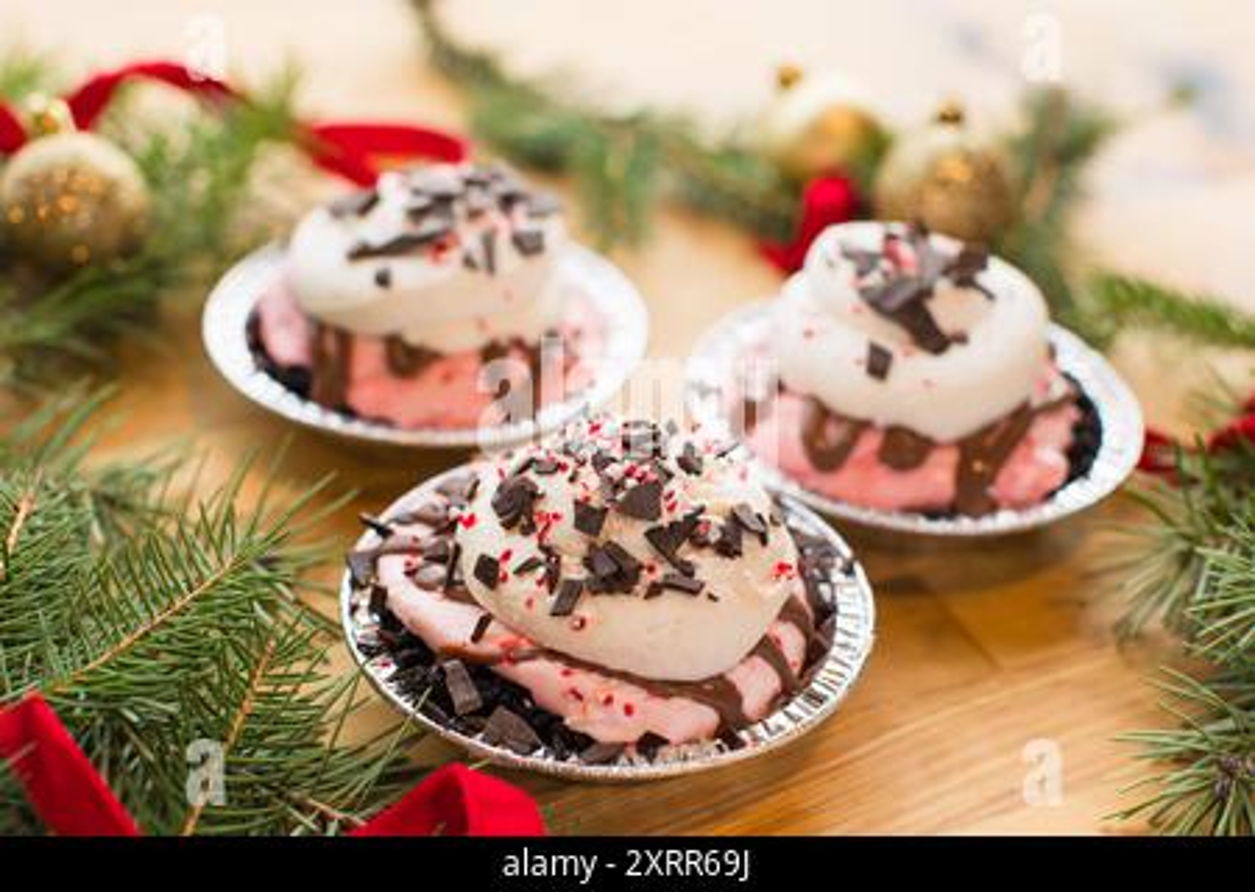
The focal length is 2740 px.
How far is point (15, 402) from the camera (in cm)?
76.6
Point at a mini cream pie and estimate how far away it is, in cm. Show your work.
Position in the image: (601, 592)
Endpoints: (355, 575), (824, 597)
Apparent size = √((824 − 355)² + (597 − 575)²) = 470 px
Real size ≈ 10.7 cm
Distance from the camera = focal length × real size ÷ apparent size = 2740 × 10.7 ÷ 470 = 62.4 cm
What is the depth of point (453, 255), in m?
0.748
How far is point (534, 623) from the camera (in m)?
0.617
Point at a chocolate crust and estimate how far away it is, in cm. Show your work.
Position in the image: (550, 726)
Endpoints: (405, 692), (829, 636)
Apparent size = √((829 − 405)² + (692 − 636)²) = 428 px
Real size ≈ 9.7 cm
Distance from the camera = focal length × real size ÷ apparent size = 2740 × 9.7 ÷ 428 = 62.1 cm
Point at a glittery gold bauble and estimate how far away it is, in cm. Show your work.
Position in the image: (946, 182)
Endpoints: (888, 157), (1013, 207)
Apparent size = √((1013 − 888)² + (207 − 157)²) = 135 px
Real size ≈ 4.0 cm
Distance from the camera = focal length × real size ÷ apparent size = 2740 × 4.0 ÷ 135 = 81.2 cm
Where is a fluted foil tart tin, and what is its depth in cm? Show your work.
Position in the image: (670, 756)
Endpoints: (369, 678), (860, 667)
Apparent size = √((860 − 369)² + (678 − 667)²) = 491 px
Real size ≈ 11.4 cm
Distance from the camera = focal length × real size ÷ apparent size = 2740 × 11.4 ÷ 491 = 63.6 cm
